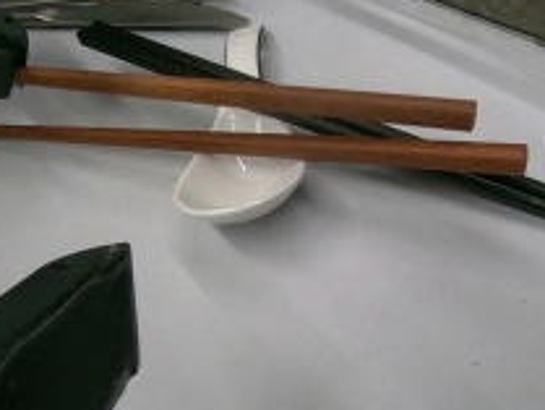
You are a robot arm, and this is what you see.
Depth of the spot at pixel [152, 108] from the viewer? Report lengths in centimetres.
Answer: About 25.0 cm
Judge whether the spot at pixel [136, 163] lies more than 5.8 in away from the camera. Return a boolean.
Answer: True
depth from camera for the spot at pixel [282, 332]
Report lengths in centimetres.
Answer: About 15.8 cm
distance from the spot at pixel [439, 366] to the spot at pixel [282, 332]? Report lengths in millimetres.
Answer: About 44 mm
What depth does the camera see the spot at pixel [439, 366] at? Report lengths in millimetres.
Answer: About 138 mm
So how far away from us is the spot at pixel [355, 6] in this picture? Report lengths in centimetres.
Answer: About 26.3 cm
